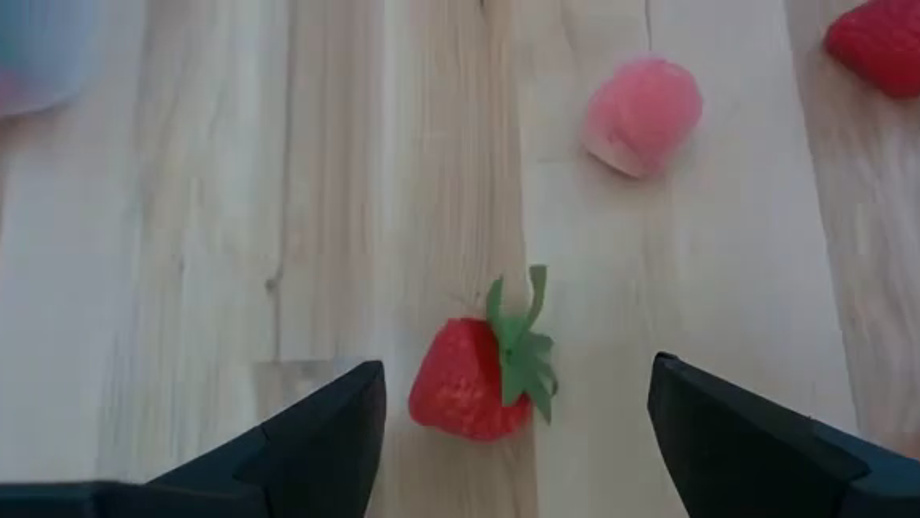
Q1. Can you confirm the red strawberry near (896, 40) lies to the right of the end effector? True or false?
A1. true

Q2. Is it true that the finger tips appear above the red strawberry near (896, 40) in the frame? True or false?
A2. False.

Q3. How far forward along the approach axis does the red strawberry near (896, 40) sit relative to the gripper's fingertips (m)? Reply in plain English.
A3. Roughly 0.060 m.

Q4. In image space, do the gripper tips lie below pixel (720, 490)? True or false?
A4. False.

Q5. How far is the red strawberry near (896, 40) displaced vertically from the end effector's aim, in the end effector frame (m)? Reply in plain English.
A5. Just 0.073 m up.

